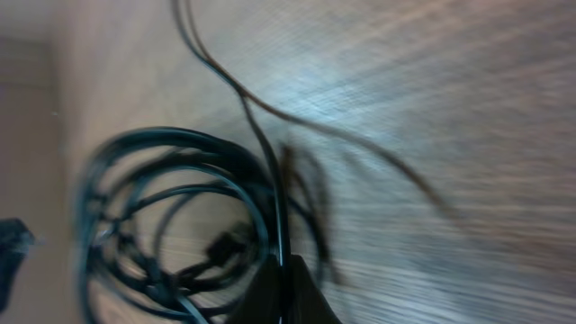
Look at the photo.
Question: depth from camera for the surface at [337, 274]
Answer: 13.6 centimetres

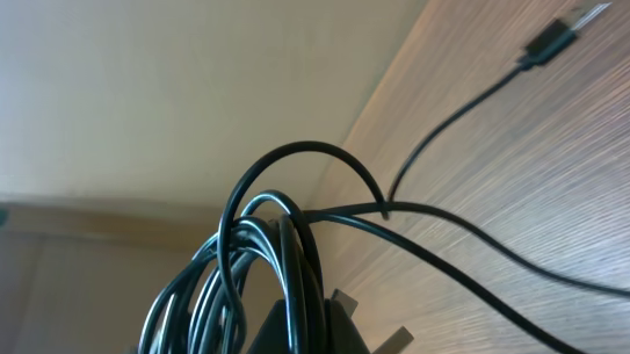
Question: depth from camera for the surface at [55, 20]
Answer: 45.9 centimetres

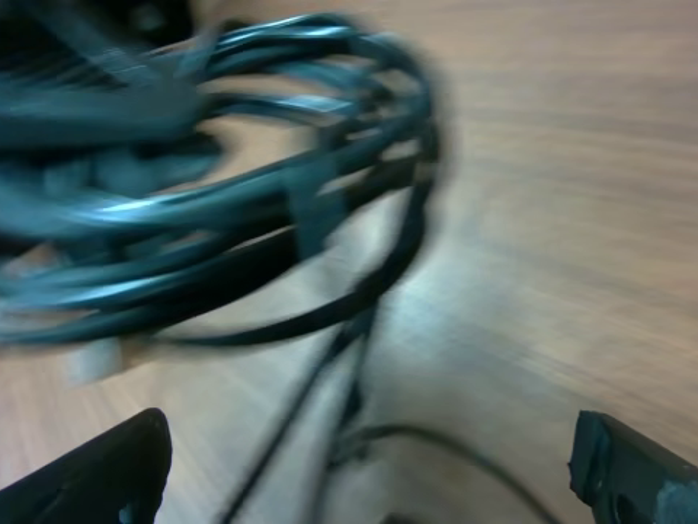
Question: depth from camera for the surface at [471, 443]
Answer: 20.1 centimetres

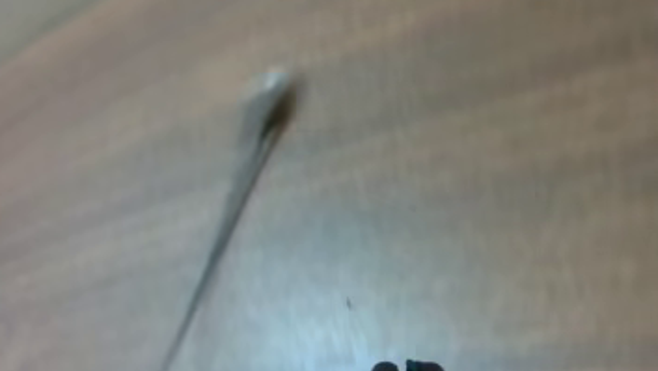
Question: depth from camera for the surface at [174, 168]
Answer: 34.6 centimetres

